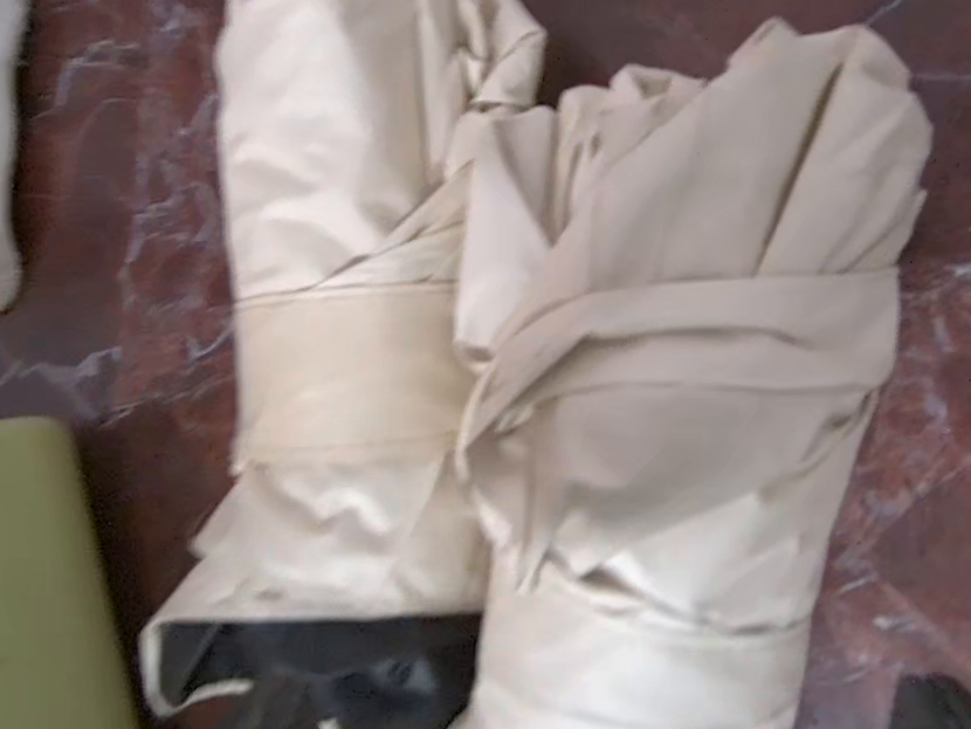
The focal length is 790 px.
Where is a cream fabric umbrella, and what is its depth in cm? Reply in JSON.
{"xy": [677, 316], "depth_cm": 11.5}
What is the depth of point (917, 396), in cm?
16.1
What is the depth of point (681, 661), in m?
0.123
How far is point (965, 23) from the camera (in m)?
0.160
